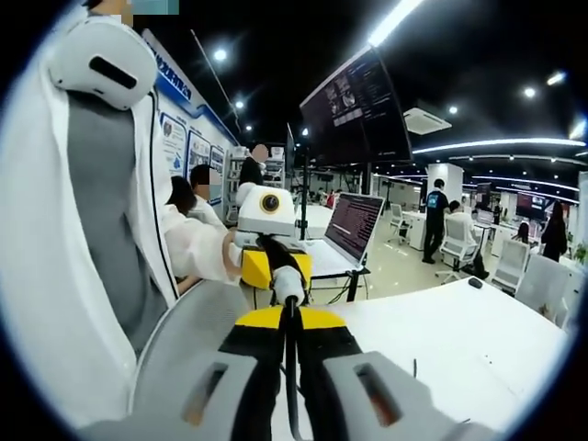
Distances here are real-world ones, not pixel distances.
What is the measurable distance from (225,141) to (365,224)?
14.970 feet

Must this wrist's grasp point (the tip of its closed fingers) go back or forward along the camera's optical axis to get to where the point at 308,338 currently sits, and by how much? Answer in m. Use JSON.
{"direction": "back", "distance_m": 0.051}

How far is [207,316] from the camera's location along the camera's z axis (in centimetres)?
29.0

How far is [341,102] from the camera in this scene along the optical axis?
0.582 meters

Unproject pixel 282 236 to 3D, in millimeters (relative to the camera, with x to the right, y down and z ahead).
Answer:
(-15, 20, 261)

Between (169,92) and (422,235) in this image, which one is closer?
(169,92)

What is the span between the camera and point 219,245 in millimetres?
301

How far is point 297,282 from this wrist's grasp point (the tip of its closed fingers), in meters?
0.020

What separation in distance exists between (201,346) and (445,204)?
373.7 cm

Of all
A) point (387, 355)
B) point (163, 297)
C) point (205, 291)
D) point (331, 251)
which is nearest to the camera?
point (163, 297)

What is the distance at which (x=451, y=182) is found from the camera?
14.674 ft

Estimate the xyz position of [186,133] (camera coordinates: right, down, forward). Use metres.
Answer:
(-1.497, -1.226, 2.201)

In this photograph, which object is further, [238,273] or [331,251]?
[331,251]

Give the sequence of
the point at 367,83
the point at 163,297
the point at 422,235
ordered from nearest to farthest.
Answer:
the point at 163,297, the point at 367,83, the point at 422,235

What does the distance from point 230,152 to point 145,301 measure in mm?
5176

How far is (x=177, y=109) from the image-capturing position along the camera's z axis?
72.27 inches

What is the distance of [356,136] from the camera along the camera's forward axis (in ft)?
1.943

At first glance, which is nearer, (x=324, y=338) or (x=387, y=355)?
(x=324, y=338)

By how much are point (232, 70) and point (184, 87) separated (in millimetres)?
879

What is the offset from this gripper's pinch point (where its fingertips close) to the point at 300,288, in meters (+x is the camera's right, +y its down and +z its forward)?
(0.001, -0.015, 0.005)

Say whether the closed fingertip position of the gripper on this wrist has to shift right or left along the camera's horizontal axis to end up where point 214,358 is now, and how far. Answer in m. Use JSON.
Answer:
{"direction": "left", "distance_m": 0.032}

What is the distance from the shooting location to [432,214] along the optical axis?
290.3 centimetres

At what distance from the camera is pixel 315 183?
5030mm

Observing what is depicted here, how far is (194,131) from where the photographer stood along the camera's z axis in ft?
8.005

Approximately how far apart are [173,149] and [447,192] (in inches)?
266.13

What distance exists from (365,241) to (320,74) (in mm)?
2964

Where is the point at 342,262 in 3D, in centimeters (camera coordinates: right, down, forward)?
(17.4, 14.6, 66.9)
